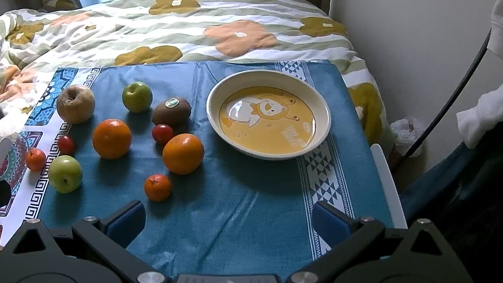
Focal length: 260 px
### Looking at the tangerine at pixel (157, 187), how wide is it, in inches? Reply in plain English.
The real width of the tangerine at pixel (157, 187) is roughly 1.5 in.

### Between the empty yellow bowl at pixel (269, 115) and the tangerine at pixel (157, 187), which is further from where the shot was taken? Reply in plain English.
When the tangerine at pixel (157, 187) and the empty yellow bowl at pixel (269, 115) are compared by camera distance, the farther is the empty yellow bowl.

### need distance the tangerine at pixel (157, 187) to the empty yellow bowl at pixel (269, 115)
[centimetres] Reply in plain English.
Between the tangerine at pixel (157, 187) and the empty yellow bowl at pixel (269, 115), the distance is 22.2 cm.

